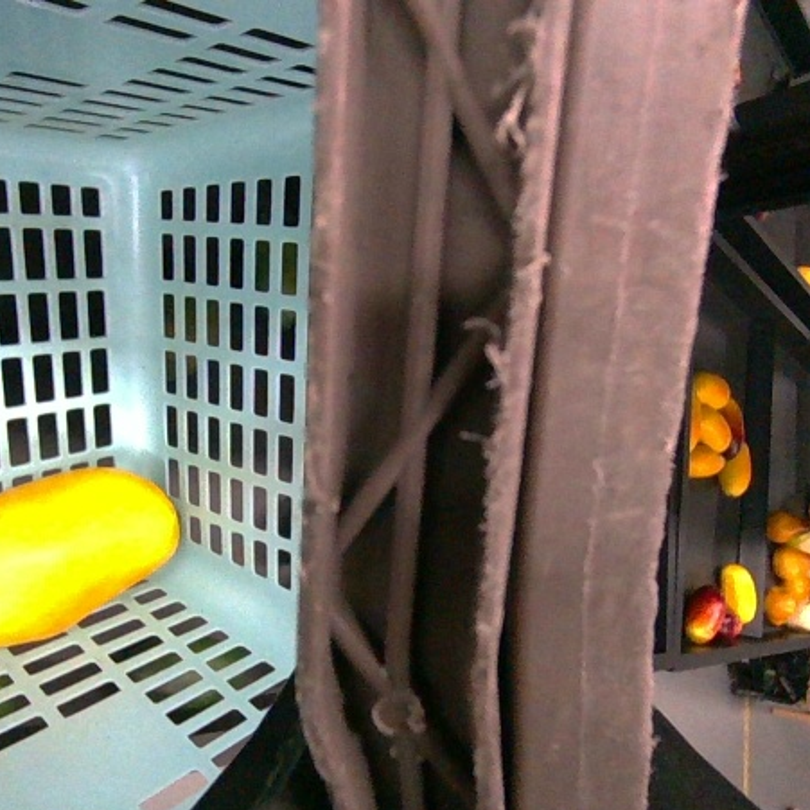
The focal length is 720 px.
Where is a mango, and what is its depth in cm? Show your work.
Position in the image: (38, 555)
Opposite edges: (9, 488), (69, 629)
Size in pixels = sqrt((69 - 9)^2 + (629 - 488)^2) = 153 px
Real size: about 6.4 cm
Depth = focal length * real size / size in pixels = 720 * 6.4 / 153 = 30.1 cm
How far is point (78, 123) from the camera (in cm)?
26.5
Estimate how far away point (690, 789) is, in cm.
7.5
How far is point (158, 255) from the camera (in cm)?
31.8
